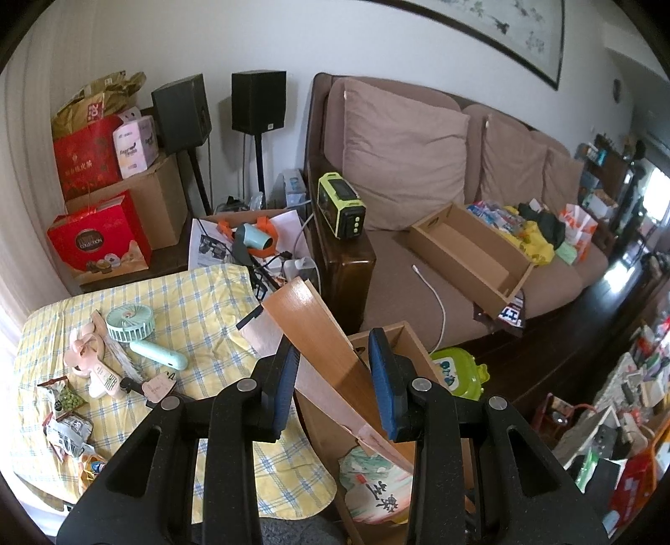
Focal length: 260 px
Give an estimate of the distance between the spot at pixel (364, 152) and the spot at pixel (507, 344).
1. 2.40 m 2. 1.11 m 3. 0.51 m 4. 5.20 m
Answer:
2
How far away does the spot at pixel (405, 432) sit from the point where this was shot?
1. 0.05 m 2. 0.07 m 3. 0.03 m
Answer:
2
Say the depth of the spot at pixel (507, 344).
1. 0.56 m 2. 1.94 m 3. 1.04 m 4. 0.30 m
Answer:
3
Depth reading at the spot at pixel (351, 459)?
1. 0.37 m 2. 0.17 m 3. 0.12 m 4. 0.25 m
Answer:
1
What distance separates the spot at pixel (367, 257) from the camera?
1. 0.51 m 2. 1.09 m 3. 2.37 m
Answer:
1
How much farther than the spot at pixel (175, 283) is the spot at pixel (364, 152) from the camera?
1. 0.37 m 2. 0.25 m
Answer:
1
